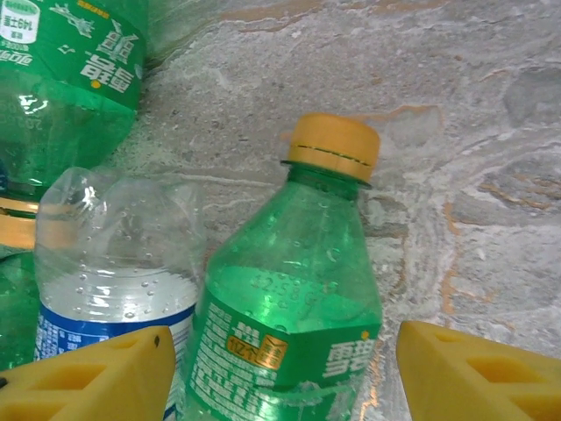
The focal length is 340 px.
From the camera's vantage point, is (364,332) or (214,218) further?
(214,218)

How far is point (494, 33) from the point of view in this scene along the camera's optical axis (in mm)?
135

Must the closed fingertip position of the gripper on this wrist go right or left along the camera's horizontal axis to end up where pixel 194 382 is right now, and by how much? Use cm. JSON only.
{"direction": "left", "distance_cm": 2.7}

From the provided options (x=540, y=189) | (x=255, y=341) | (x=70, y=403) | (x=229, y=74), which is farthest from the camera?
(x=229, y=74)

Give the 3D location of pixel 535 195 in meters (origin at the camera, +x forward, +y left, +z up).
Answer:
(0.132, -0.099, 0.006)

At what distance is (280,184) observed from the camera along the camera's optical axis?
0.153 meters

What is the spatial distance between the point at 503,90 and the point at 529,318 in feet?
0.296

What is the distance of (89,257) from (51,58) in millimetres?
69

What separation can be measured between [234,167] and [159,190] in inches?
1.62

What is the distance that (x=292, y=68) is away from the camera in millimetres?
151

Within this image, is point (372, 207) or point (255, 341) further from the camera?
point (372, 207)

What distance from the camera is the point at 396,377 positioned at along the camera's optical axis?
5.63 inches

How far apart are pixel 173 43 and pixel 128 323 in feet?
0.422

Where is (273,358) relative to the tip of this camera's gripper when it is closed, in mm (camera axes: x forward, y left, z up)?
(-2, 3, -4)

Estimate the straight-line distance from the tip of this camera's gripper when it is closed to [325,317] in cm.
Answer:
1.3

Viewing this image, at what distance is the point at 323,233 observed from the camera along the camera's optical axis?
10.3cm

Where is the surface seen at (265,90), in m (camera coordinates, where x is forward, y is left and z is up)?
(0.154, 0.007, 0.054)

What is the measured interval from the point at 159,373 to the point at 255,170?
0.308ft

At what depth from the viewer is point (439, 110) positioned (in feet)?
0.456

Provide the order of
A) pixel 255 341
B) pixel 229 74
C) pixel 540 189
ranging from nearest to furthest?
pixel 255 341 → pixel 540 189 → pixel 229 74

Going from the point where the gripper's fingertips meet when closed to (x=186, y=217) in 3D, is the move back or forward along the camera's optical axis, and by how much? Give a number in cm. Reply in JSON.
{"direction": "forward", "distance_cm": 3.7}

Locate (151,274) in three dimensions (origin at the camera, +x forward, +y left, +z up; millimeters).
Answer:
(115, 44, -21)

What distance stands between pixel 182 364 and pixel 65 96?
0.102 m

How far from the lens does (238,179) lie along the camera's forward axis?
15.7 cm

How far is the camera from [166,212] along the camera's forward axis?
0.408 ft

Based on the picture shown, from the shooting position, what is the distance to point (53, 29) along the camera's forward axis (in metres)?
0.113

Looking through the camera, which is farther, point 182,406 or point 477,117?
point 477,117
